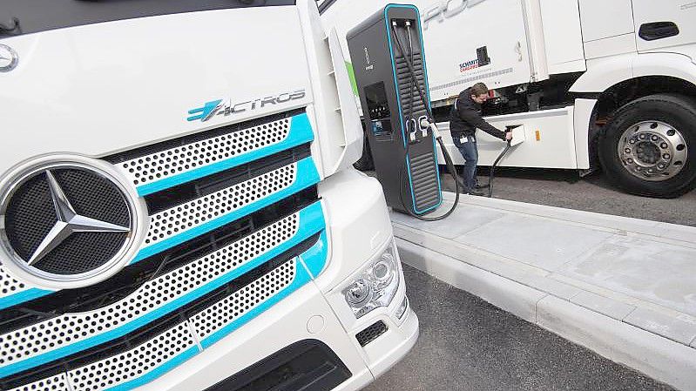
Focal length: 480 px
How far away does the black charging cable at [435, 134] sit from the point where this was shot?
4.77 m
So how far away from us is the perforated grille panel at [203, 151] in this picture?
2.04 m
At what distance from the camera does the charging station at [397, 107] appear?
4.63 m
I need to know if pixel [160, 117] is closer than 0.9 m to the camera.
no
